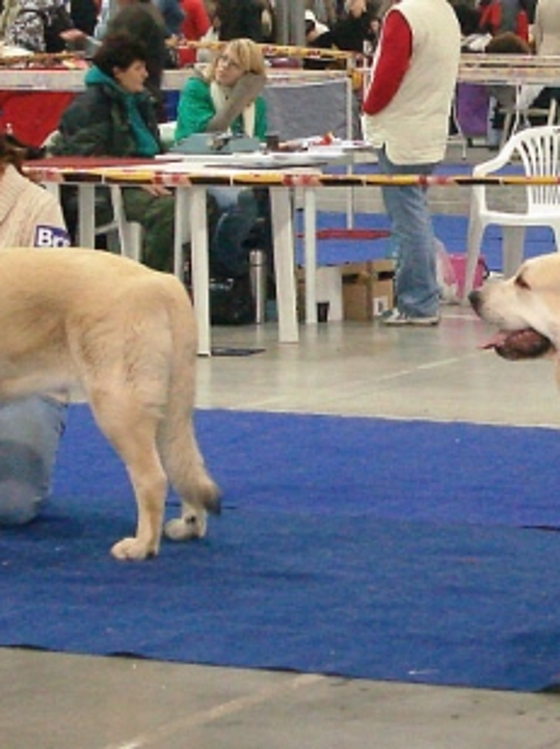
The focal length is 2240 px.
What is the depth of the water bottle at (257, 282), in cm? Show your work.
Edges: (257, 249), (257, 324)
Physical size ≈ 35.3 cm
Size in pixels = 324 - 249 = 75 px
Depth = focal length * physical size / size in pixels = 2240 * 35.3 / 75 = 1054.3 cm
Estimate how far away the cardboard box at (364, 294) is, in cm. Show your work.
Edges: (367, 261), (367, 321)
Physical size ≈ 28.7 cm
Size in pixels = 321 - 261 = 60 px
Depth = focal length * physical size / size in pixels = 2240 * 28.7 / 60 = 1071.5 cm
